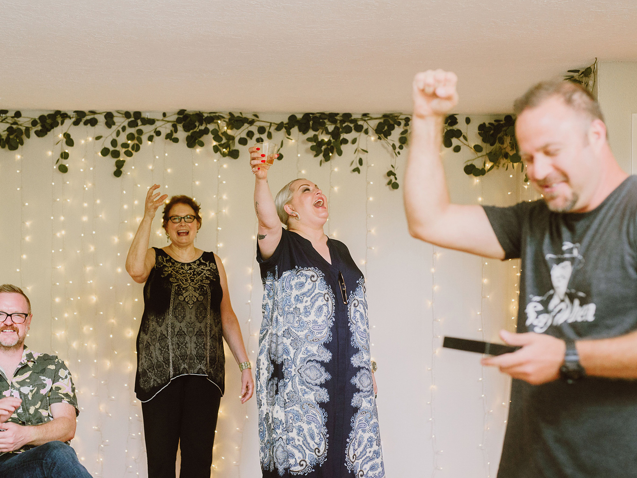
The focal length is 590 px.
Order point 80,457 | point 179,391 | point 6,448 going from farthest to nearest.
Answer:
1. point 80,457
2. point 179,391
3. point 6,448

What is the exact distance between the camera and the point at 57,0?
2.13 metres

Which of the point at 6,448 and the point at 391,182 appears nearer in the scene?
the point at 6,448

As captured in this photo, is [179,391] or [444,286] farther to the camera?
[444,286]

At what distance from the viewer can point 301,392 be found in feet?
7.27

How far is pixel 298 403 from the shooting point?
87.2 inches

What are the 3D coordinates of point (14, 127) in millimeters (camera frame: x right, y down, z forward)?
(-1841, -678, 3504)

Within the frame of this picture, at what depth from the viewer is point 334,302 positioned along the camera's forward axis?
7.52 ft

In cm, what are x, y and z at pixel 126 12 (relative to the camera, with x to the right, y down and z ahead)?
(-73, -87, 223)

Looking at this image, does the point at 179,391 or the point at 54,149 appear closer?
the point at 179,391

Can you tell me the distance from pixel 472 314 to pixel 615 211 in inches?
107

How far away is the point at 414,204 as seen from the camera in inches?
44.4

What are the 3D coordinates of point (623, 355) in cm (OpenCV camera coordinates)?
(47, 18, 92)

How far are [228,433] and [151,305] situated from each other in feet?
3.27

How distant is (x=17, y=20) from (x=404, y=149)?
222cm

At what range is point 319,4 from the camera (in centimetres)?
219

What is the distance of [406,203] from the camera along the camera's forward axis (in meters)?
1.15

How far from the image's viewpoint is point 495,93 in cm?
323

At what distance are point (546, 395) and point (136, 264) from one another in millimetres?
2250

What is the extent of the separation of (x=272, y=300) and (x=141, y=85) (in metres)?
1.46

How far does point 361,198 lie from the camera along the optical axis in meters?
3.63

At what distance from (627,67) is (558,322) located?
7.41 feet

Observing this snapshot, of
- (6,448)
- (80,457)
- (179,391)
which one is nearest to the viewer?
(6,448)
